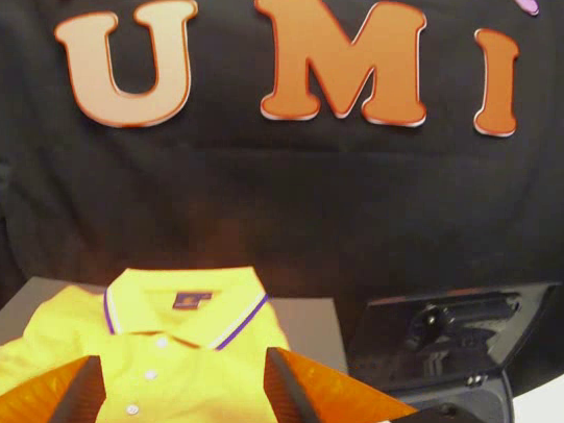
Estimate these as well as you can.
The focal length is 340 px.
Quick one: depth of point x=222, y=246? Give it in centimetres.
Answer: 78.8
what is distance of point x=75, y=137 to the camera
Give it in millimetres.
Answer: 642
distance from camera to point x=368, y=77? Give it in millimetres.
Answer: 666
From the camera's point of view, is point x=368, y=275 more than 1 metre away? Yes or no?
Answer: No.
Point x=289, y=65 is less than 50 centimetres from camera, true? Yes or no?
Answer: No.
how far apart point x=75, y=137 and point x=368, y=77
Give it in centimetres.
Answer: 67.8
